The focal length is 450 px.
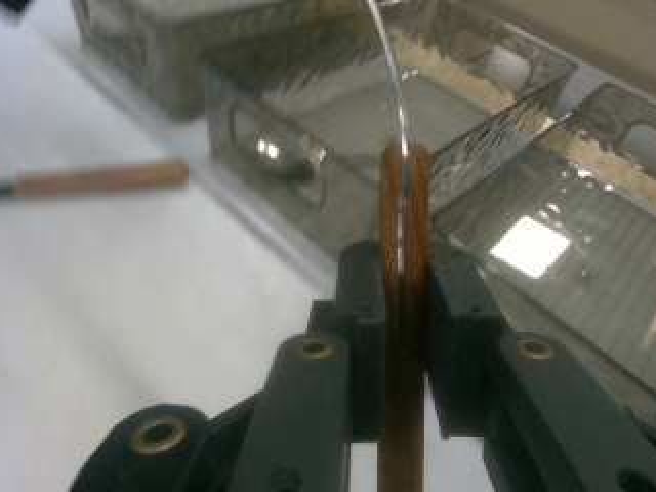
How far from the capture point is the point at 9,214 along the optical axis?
0.886 ft

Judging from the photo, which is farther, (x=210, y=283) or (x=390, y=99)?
(x=390, y=99)

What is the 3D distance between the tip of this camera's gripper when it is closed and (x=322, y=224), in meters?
0.157

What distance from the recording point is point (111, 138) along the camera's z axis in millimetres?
327

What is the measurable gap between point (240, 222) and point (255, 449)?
249 mm

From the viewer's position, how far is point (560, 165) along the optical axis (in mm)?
384

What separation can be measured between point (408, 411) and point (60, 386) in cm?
18.7

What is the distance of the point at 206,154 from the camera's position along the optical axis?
330 millimetres

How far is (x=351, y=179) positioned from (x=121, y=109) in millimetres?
221

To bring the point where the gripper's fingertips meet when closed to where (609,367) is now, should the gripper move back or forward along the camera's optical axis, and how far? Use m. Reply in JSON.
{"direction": "forward", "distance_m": 0.055}

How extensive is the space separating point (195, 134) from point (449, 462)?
0.280 m

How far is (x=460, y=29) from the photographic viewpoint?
41.0 centimetres

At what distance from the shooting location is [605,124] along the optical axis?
0.353m

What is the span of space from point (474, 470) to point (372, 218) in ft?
0.436

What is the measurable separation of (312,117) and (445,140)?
117 millimetres

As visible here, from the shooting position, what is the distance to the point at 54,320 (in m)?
0.231

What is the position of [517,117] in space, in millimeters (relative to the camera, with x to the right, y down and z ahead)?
(137, -93, 312)

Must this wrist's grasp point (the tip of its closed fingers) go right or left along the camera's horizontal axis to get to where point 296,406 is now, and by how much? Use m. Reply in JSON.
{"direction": "left", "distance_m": 0.021}

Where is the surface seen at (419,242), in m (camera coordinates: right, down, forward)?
(0.020, -0.001, 0.094)

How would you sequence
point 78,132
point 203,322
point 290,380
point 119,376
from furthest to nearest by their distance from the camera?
1. point 78,132
2. point 203,322
3. point 119,376
4. point 290,380

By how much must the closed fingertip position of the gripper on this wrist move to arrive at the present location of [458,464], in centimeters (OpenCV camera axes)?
(4.5, 9.8, 9.7)

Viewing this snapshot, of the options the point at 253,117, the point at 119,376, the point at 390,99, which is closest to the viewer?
the point at 119,376

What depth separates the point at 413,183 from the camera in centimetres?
9.7

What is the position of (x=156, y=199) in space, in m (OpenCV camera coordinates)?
(-0.109, -0.030, 0.294)

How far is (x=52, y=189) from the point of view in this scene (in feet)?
0.916

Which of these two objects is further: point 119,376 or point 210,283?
point 210,283

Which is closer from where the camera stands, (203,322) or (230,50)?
(203,322)
